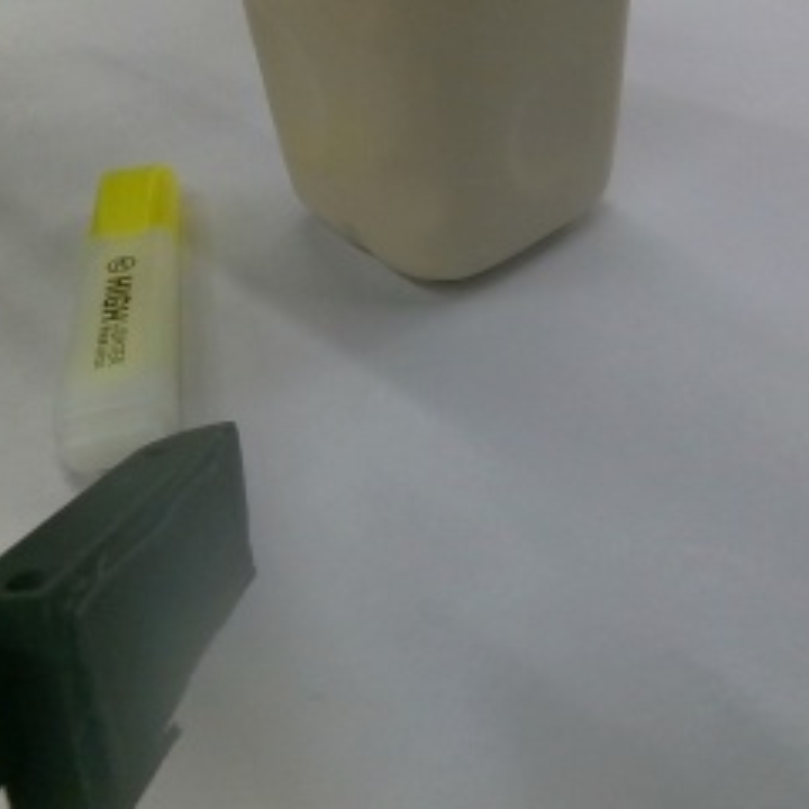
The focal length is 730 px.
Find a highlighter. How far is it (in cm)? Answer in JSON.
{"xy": [119, 402], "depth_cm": 15.9}
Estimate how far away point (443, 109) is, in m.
0.162
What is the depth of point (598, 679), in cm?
13.0
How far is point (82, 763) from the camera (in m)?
0.061
